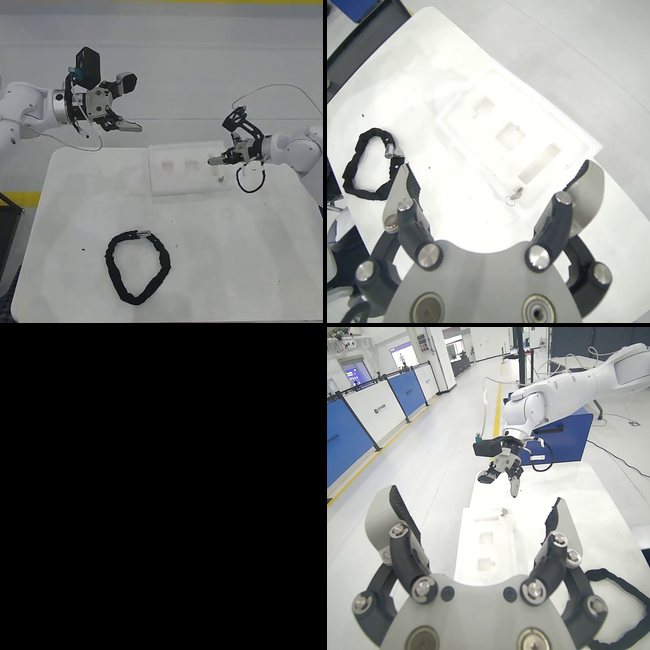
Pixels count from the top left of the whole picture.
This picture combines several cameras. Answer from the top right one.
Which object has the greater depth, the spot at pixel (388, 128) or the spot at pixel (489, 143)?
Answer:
The spot at pixel (388, 128).
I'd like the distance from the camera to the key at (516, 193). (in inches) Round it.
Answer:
Around 11 inches.
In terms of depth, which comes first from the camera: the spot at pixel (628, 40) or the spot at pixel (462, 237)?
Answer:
The spot at pixel (462, 237).
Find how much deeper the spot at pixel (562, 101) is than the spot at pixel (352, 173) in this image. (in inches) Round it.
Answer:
Around 18 inches.
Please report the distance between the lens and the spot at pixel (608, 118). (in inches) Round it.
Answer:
Around 32 inches.
